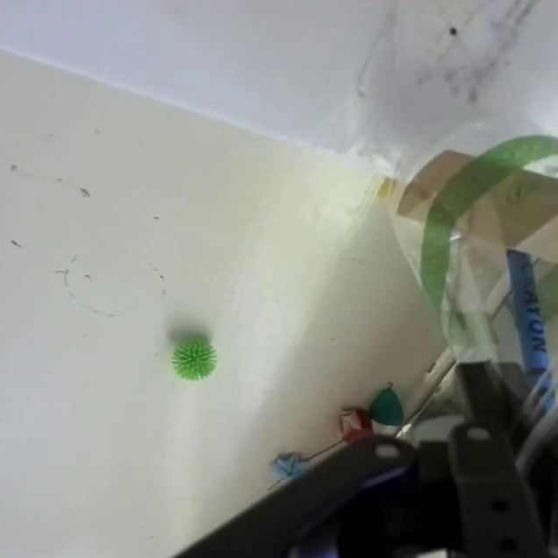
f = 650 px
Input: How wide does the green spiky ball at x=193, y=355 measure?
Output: Approximately 38 mm.
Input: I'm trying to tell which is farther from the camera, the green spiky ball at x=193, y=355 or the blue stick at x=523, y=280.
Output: The green spiky ball is the farther one.
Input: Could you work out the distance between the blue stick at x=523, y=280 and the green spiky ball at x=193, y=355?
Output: I'd say 451 mm.
